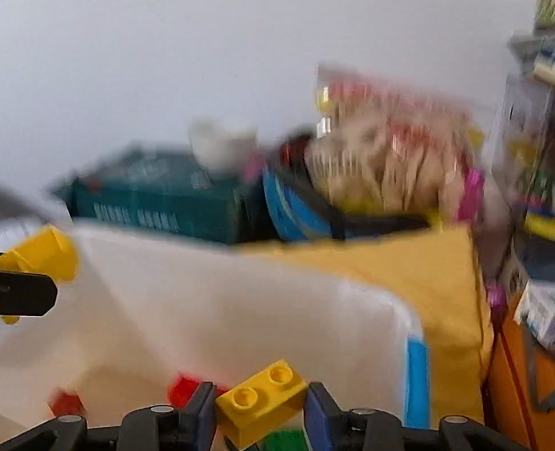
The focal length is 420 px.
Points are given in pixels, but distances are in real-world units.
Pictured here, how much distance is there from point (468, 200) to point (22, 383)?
458 millimetres

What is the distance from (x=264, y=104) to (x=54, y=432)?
651 mm

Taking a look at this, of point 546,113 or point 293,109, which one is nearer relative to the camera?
point 546,113

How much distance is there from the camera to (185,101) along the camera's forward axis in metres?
0.70

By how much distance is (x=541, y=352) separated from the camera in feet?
0.98

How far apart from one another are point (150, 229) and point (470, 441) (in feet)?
1.78

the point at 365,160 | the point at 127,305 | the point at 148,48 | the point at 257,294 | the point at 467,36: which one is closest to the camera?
the point at 257,294

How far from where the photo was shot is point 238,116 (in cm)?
69.4

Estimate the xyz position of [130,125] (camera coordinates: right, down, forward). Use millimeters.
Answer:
(-266, -191, 734)

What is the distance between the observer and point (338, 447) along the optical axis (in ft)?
0.29

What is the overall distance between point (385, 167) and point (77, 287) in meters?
0.36

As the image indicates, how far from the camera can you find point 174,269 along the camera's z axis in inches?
11.53

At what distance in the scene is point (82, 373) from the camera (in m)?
0.33

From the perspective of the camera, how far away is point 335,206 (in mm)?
514

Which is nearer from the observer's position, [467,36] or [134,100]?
[467,36]

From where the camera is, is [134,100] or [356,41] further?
[134,100]

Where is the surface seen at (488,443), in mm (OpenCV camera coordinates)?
(45, 44, 72)

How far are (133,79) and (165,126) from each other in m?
0.11

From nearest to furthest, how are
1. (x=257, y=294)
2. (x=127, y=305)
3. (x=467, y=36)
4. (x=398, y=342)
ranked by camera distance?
1. (x=398, y=342)
2. (x=257, y=294)
3. (x=127, y=305)
4. (x=467, y=36)

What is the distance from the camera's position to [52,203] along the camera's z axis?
2.757 feet

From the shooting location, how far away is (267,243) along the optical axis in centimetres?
58.1

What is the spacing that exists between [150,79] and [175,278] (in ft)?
1.70

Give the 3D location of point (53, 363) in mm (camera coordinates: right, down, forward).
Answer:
(-184, 107, 297)
